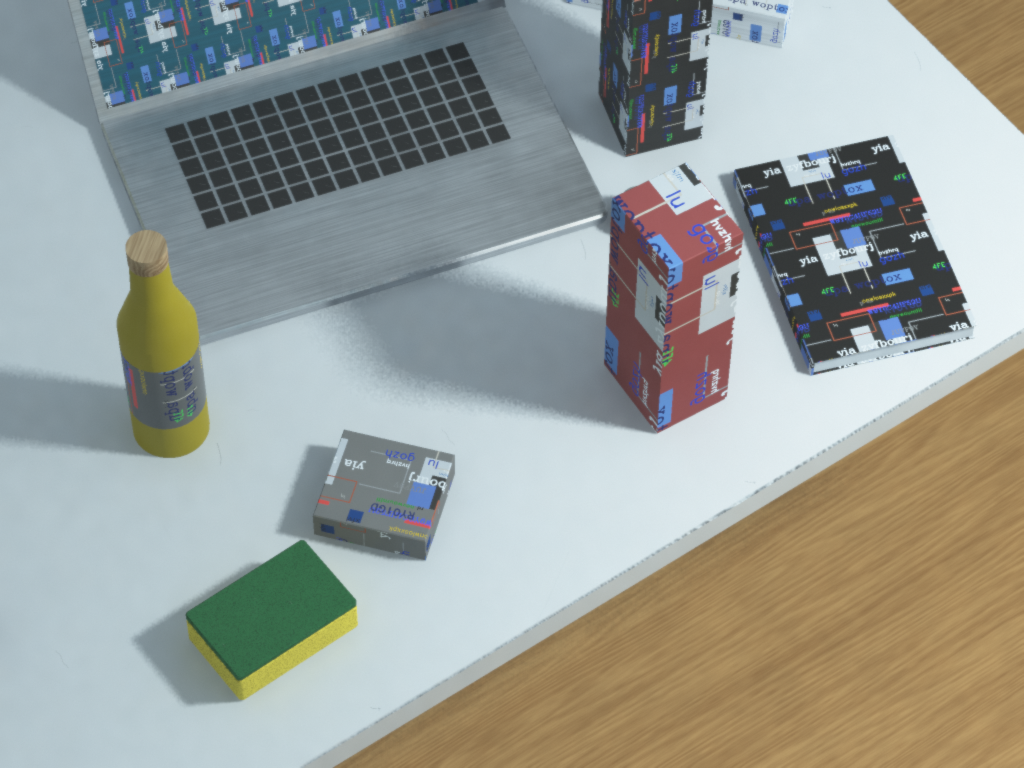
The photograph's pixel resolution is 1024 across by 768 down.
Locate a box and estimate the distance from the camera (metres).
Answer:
(384, 494), 2.536 metres

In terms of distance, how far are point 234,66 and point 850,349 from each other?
22.50 inches

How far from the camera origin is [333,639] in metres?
2.488

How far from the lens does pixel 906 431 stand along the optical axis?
10.945 ft

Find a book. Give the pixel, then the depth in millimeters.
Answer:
(853, 255), 2680 millimeters

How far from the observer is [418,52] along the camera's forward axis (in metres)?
2.807

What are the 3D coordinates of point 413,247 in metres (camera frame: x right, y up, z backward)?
(-0.079, 0.110, -2.690)

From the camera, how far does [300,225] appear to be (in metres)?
2.702

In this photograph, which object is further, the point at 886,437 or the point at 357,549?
the point at 886,437

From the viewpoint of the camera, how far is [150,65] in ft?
9.050

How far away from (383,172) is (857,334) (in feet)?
1.351

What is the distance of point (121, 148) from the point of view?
274.7 cm

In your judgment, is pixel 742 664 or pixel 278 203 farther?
pixel 742 664

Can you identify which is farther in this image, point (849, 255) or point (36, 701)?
point (849, 255)

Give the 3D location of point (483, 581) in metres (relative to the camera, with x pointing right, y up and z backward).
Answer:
(-0.022, -0.149, -2.524)

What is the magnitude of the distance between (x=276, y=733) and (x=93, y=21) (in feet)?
2.107

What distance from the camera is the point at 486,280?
8.813ft

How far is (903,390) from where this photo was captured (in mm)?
2627

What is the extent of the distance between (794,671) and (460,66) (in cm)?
72.9
